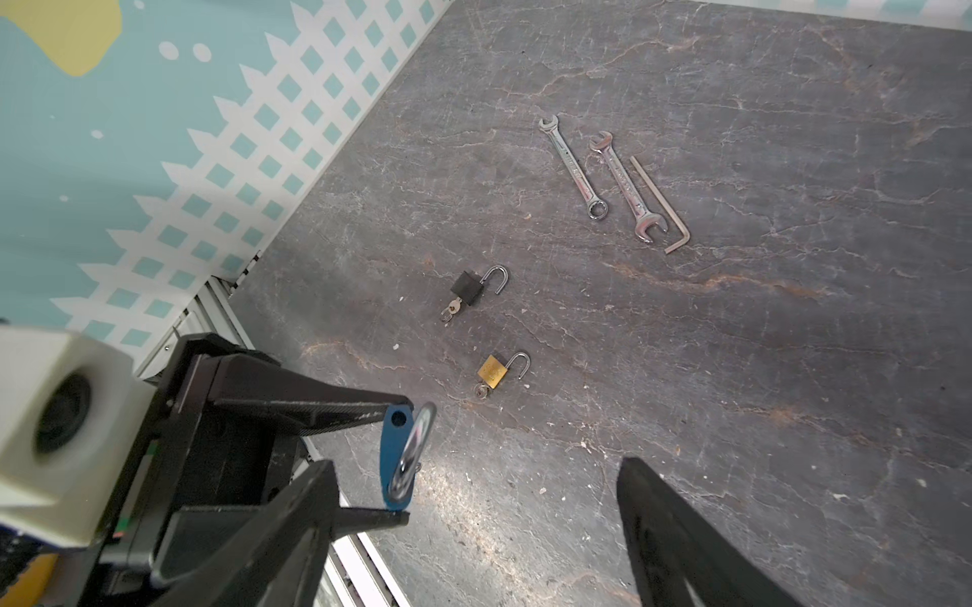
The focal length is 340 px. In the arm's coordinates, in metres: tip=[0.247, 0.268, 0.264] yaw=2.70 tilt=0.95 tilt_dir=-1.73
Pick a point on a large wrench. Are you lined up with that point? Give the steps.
Large wrench: at (595, 205)
Going straight down, the gripper lands at: (575, 463)
Gap right in the image ≈ 0.053 m
Gap up in the image ≈ 0.248 m
Image right, in the arm's axes = (cos(yaw), sin(yaw)) = (cos(2.70), sin(2.70)) = (-0.904, 0.427)
Image up, in the arm's axes = (-sin(yaw), cos(yaw)) = (-0.427, -0.904)
Move = gap right · image right + gap up · image up = 0.053 · (-0.904, 0.427) + 0.248 · (-0.427, -0.904) = (-0.154, -0.202) m
Goal = tip + move = (0.247, 0.268) + (-0.154, -0.202) = (0.093, 0.066) m
Length of the move = √((-0.154)² + (-0.202)²) = 0.254 m
Lined up (within 0.02 m)? 0.254 ≥ 0.02, so no
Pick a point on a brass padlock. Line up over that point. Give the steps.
Brass padlock: at (494, 370)
Going straight down, the gripper lands at: (575, 463)
Gap right in the image ≈ -0.073 m
Gap up in the image ≈ 0.084 m
Image right, in the arm's axes = (cos(yaw), sin(yaw)) = (cos(2.70), sin(2.70)) = (-0.904, 0.427)
Image up, in the arm's axes = (-sin(yaw), cos(yaw)) = (-0.427, -0.904)
Move = gap right · image right + gap up · image up = -0.073 · (-0.904, 0.427) + 0.084 · (-0.427, -0.904) = (0.030, -0.107) m
Goal = tip + move = (0.247, 0.268) + (0.030, -0.107) = (0.277, 0.161) m
Length of the move = √(0.030² + (-0.107)²) = 0.111 m
Lined up before moving (within 0.02 m)? 0.111 ≥ 0.02, so no
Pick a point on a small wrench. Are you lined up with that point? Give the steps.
Small wrench: at (646, 218)
Going straight down, the gripper lands at: (575, 463)
Gap right in the image ≈ 0.100 m
Gap up in the image ≈ 0.215 m
Image right, in the arm's axes = (cos(yaw), sin(yaw)) = (cos(2.70), sin(2.70)) = (-0.904, 0.427)
Image up, in the arm's axes = (-sin(yaw), cos(yaw)) = (-0.427, -0.904)
Move = gap right · image right + gap up · image up = 0.100 · (-0.904, 0.427) + 0.215 · (-0.427, -0.904) = (-0.182, -0.152) m
Goal = tip + move = (0.247, 0.268) + (-0.182, -0.152) = (0.065, 0.116) m
Length of the move = √((-0.182)² + (-0.152)²) = 0.237 m
Lined up (within 0.02 m)? 0.237 ≥ 0.02, so no
